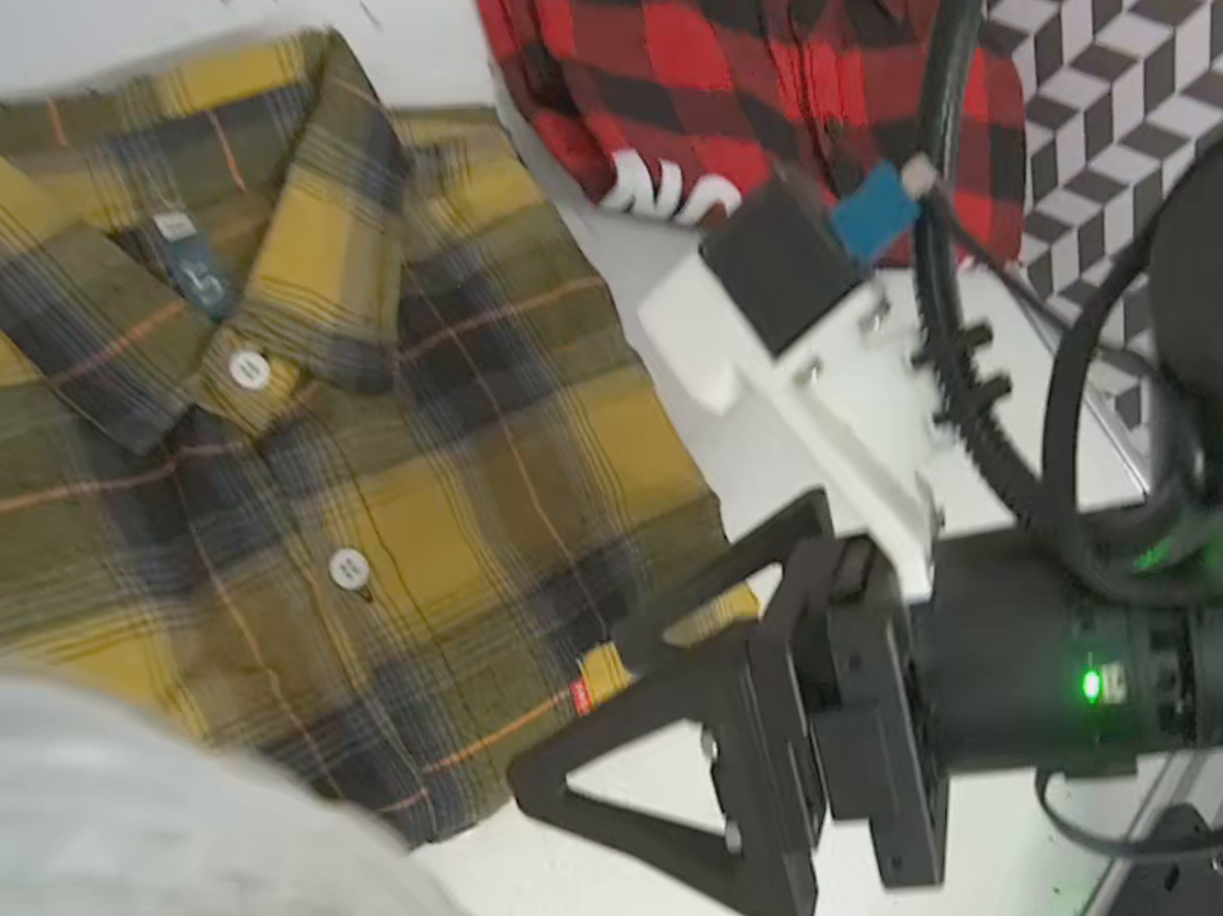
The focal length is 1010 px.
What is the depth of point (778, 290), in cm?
23.0
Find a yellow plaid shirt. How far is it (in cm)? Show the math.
Position in the image: (322, 521)
Edge pixels: (24, 662), (269, 45)
Size in the image = √((269 - 24)² + (662 - 45)²) = 664 px
Real size ≈ 22.6 cm
Depth = focal length × real size / size in the image = 1010 × 22.6 / 664 = 34.4 cm
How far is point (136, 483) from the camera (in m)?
0.34
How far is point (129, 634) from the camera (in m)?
0.32
